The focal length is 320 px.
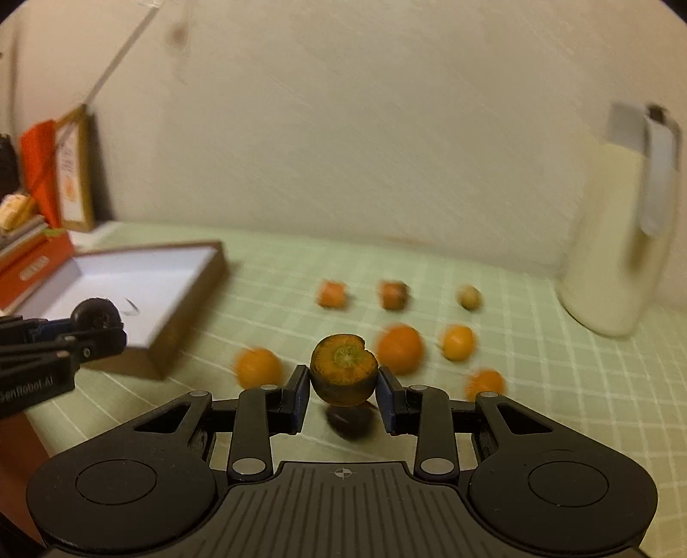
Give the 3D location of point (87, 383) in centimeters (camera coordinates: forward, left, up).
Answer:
(25.2, 27.3, -9.3)

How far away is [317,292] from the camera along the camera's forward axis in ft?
1.264

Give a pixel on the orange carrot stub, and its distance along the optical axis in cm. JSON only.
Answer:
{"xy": [345, 369], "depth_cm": 13.4}

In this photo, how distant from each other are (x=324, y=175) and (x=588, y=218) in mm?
378

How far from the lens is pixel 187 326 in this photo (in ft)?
1.046

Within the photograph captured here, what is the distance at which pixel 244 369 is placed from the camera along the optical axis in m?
0.247

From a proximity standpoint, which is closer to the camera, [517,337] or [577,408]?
[577,408]

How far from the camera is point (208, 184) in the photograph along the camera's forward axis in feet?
1.806

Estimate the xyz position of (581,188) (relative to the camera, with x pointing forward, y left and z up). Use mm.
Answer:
(337, -331, 151)

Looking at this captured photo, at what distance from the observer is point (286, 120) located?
1.439 ft

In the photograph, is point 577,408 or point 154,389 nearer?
point 577,408

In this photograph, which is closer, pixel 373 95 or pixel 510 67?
pixel 510 67

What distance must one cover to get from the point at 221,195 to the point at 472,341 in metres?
0.503

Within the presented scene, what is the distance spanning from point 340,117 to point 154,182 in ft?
1.488

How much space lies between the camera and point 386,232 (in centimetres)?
48.8

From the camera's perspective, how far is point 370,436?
8.85 inches

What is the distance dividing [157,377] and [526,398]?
339 mm

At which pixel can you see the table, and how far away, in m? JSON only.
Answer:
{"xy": [558, 386], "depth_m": 0.246}

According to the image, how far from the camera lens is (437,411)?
3.27 inches
